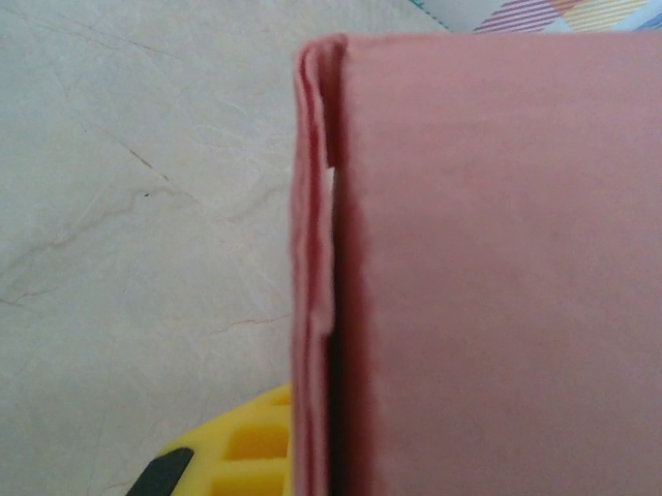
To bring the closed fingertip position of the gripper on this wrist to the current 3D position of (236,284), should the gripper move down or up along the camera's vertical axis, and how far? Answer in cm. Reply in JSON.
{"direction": "up", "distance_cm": 2.1}

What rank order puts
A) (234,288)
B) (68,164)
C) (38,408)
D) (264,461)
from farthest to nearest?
1. (234,288)
2. (68,164)
3. (38,408)
4. (264,461)

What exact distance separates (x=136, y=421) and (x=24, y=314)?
4.5 centimetres

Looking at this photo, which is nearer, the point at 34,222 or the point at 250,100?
the point at 34,222

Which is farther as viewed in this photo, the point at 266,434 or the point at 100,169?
the point at 100,169

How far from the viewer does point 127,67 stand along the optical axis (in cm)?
16.8

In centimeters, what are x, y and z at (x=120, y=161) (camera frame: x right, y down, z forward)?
(-7.7, -3.3, 15.2)

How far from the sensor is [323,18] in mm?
285

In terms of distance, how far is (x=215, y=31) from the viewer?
0.21 meters

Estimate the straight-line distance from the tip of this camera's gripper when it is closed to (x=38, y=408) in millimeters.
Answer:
82

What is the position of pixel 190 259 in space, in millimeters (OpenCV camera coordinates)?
(-52, 4, 156)

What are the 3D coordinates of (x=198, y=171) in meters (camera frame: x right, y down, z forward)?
(-0.054, -0.033, 0.172)

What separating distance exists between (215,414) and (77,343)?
5.1 centimetres

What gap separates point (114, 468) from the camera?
117 mm

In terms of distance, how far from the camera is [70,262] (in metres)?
0.13

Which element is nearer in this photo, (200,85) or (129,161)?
(129,161)

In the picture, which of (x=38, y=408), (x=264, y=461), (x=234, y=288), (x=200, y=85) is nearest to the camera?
(x=264, y=461)

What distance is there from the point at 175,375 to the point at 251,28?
0.19 m

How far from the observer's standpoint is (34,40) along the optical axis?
147mm

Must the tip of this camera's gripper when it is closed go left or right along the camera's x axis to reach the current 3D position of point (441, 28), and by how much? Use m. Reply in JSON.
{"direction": "right", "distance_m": 0.126}

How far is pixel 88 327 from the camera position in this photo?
12.6cm

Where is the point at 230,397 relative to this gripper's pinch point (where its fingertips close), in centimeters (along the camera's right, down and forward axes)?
(-3.5, 1.8, 5.3)

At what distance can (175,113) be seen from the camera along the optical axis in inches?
6.91

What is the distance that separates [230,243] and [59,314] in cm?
6.7

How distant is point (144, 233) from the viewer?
14.8 cm

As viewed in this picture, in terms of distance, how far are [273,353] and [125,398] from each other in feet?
0.19

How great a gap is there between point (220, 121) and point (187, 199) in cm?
4.8
